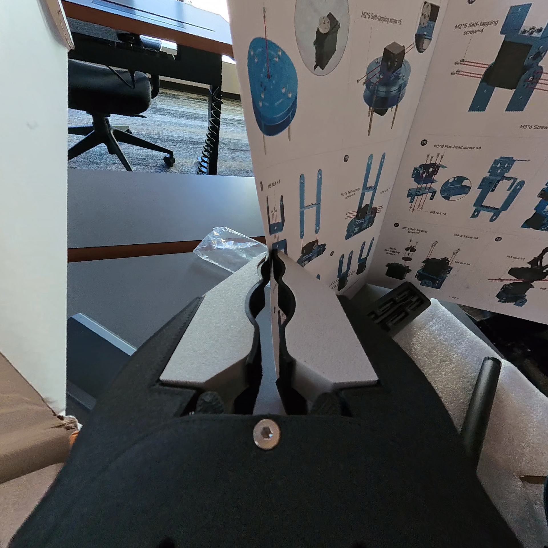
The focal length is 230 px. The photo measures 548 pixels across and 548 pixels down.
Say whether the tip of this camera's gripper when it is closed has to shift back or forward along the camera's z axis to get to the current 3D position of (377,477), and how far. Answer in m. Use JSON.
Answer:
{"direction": "back", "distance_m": 0.109}

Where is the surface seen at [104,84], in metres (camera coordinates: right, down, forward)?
(-0.752, -0.842, 1.019)

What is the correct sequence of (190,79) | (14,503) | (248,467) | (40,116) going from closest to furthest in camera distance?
(248,467)
(14,503)
(40,116)
(190,79)

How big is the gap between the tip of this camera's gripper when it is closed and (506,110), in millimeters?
215

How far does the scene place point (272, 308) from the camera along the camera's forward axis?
0.151 meters

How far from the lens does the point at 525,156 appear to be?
0.615 feet

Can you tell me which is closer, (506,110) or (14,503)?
(14,503)

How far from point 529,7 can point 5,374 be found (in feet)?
1.112

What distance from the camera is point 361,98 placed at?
0.136m

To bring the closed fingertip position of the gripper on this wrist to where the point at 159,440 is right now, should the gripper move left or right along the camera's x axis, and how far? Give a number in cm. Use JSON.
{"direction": "left", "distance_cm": 2.4}

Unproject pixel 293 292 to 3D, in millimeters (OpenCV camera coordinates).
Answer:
(8, 8, 98)

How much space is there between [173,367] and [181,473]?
29mm

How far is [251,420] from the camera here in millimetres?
52

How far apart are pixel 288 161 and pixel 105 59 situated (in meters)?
1.088

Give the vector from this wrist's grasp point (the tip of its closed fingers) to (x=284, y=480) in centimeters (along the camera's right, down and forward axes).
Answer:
(0.2, 5.4, -10.9)

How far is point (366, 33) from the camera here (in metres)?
0.117

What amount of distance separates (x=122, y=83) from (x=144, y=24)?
0.515m

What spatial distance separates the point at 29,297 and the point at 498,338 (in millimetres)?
890

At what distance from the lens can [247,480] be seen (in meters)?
0.044

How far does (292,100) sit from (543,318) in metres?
0.355

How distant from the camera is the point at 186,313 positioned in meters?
0.088

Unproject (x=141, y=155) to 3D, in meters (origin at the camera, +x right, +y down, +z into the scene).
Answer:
(-0.893, -0.804, 1.556)

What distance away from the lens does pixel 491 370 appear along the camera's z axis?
267 millimetres

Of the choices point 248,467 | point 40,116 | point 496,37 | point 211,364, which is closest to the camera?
point 248,467

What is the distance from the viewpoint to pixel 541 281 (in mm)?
237

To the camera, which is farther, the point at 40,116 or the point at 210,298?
the point at 40,116

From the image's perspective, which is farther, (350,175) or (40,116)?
(350,175)
